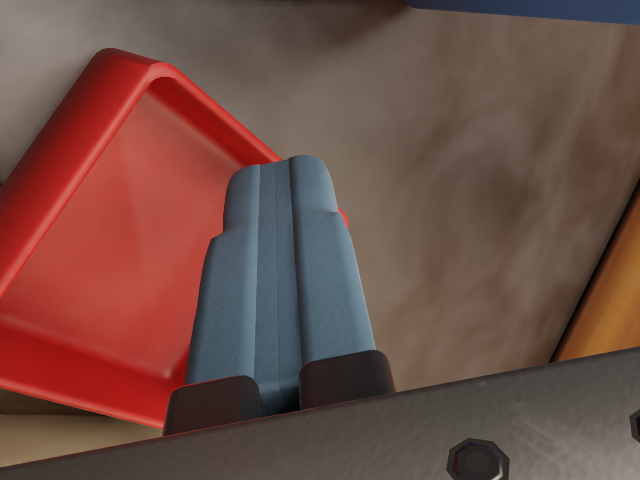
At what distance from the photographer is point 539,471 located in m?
0.043

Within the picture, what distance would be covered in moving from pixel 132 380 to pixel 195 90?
8.0 cm

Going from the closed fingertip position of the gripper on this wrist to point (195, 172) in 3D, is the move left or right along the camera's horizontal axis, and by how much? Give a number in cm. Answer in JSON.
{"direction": "left", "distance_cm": 2.5}

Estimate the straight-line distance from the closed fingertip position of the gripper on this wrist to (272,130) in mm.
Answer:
49

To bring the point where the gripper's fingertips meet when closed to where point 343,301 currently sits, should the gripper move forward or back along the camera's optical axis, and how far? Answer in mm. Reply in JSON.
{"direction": "back", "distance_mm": 46}

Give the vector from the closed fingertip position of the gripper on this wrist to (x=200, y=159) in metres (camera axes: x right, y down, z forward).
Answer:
(-0.024, -0.012, 0.028)

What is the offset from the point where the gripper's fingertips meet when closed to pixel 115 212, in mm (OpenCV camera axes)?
(-43, 2, 19)

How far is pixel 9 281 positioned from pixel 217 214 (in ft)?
0.208

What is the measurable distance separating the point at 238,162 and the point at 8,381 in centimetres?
7.7

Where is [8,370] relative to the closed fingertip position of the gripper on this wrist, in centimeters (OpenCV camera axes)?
(-5.4, 3.5, -0.8)

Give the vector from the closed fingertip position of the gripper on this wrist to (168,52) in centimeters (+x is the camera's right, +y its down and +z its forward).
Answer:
(-2.9, -3.6, 1.6)

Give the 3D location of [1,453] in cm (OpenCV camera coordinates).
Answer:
(-7.1, 4.8, 12.7)

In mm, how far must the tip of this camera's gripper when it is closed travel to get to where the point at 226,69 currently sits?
48

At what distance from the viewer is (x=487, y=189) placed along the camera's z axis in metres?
0.243

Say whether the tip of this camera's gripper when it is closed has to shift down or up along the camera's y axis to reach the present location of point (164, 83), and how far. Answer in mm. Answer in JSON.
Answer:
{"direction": "up", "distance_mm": 23}

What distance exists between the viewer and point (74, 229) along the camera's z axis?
0.442ft

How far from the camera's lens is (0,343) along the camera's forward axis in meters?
0.122

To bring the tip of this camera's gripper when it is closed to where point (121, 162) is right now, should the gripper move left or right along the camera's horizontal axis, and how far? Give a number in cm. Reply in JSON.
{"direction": "left", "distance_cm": 4.0}

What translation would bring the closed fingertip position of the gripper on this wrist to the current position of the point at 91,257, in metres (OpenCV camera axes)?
(-0.049, 0.013, 0.019)

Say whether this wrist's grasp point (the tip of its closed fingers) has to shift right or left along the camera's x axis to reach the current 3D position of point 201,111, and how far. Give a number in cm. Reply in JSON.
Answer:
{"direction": "left", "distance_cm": 1.8}
